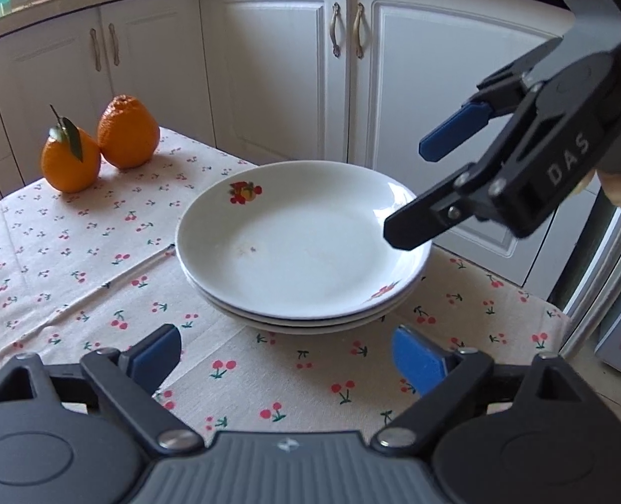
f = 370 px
Measure the straight-line distance from the spot at pixel <270, 64> to the spot at pixel <246, 340>.
a. 627 millimetres b. 385 millimetres c. 236 millimetres d. 1021 millimetres
d.
At what distance from the camera does the spot at pixel <270, 64> appear?
a. 2192 millimetres b. 491 millimetres c. 232 millimetres d. 1037 millimetres
d.
how far between the spot at pixel <294, 245> and the spot at pixel <398, 150>
a. 1472 millimetres b. 181 millimetres c. 732 millimetres d. 364 millimetres
c.
What's the front-to-back distance from the spot at pixel <258, 198> to the spot at pixel <398, 150>, relative to the camera?
a. 607 millimetres b. 425 millimetres c. 298 millimetres
a.
